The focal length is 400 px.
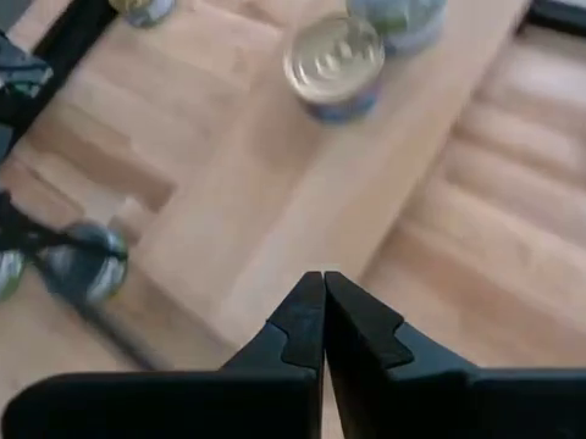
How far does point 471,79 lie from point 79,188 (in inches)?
17.73

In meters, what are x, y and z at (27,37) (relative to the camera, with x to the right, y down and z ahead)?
(-0.407, -0.280, 0.598)

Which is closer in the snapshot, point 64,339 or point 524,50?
point 524,50

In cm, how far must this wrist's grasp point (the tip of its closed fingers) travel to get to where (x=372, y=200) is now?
23.2

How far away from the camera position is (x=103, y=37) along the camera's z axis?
1.850 feet

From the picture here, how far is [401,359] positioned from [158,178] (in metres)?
0.44

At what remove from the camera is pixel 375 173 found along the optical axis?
0.34m

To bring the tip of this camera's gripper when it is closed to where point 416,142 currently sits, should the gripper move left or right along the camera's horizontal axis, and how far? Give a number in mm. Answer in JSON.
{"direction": "right", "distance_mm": 95}

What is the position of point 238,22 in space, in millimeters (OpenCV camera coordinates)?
(-69, -249, 500)

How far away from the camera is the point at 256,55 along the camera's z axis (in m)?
0.47

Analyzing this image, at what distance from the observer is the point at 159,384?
0.04 meters

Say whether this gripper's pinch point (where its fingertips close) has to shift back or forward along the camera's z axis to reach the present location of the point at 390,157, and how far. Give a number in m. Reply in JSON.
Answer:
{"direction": "forward", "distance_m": 0.230}

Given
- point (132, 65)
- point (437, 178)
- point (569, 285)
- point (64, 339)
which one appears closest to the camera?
point (569, 285)

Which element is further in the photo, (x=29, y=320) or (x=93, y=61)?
(x=93, y=61)

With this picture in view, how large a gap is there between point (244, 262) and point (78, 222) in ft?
0.82

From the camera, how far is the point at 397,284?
0.35m

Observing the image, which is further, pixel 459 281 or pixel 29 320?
pixel 29 320

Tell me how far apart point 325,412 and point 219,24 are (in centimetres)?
46.5

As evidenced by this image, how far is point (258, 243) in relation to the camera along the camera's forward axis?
0.35m

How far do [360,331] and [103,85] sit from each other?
57.2 centimetres

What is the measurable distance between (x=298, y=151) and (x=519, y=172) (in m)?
0.20

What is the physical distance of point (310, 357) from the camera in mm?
62

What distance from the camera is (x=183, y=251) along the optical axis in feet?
1.21

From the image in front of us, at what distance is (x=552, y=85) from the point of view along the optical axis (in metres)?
0.37

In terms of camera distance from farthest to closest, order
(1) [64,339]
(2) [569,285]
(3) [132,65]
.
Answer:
(3) [132,65] > (1) [64,339] > (2) [569,285]

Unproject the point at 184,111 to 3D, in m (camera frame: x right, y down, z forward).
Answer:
(-0.131, -0.131, 0.479)

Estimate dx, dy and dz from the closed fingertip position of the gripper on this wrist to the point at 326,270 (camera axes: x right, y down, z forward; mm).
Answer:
(18, 23, 216)
